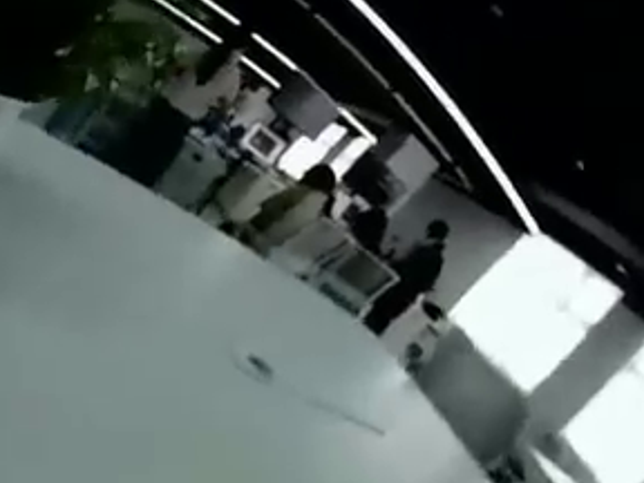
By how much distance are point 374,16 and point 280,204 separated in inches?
88.77

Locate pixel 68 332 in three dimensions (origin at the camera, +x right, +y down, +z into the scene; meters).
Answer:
(-0.212, 0.062, 0.353)

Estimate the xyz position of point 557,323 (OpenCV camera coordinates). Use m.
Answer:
(2.677, 0.768, 4.890)

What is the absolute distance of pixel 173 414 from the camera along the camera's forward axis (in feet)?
1.18

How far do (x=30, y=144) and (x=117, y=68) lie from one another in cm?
34.9

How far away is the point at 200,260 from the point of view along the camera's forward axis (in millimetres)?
786

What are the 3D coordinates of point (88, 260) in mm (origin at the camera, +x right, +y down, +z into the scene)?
(-261, 6, 493)

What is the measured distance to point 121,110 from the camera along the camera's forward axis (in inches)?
110.87

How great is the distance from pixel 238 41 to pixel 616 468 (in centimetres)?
476.5

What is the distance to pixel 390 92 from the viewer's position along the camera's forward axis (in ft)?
18.82

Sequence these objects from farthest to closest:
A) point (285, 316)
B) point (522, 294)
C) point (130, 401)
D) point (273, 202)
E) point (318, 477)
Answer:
point (522, 294), point (273, 202), point (285, 316), point (318, 477), point (130, 401)

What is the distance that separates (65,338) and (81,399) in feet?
0.23

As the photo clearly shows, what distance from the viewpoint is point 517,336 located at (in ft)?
16.73

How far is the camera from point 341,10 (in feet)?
15.82

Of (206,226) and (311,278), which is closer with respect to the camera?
(206,226)

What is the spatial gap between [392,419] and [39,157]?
0.76 m

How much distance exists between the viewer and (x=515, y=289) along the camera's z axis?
5454mm

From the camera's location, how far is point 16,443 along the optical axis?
0.22 meters

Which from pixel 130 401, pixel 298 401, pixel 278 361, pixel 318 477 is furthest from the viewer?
pixel 278 361

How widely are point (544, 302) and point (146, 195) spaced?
5.18 meters

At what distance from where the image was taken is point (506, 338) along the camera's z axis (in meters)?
5.16

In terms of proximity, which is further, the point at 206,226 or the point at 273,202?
the point at 273,202

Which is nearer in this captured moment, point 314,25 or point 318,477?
point 318,477
